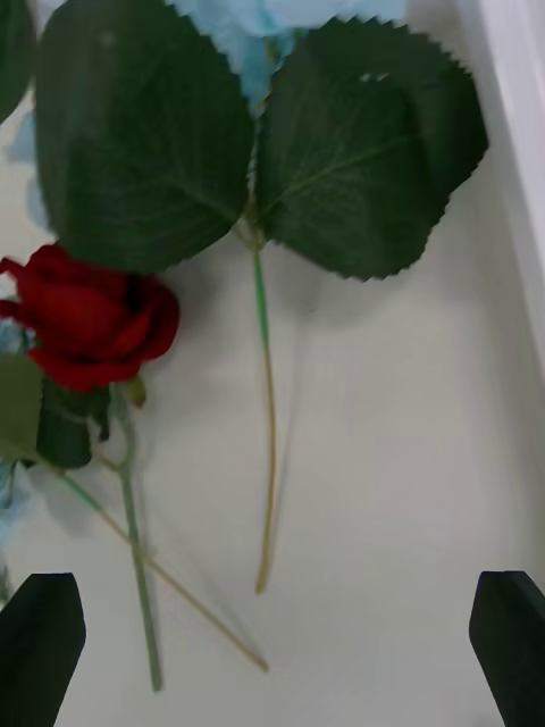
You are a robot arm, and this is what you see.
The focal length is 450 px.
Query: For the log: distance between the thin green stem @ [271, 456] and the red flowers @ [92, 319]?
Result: 117 mm
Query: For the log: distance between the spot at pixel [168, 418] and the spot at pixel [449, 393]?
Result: 161 mm
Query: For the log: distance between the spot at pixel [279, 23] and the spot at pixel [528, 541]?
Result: 259 mm
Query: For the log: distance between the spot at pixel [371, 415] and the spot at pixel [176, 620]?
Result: 203 mm
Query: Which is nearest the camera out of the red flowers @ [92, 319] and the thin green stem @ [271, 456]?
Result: The red flowers
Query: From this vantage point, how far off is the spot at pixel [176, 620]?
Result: 298 mm
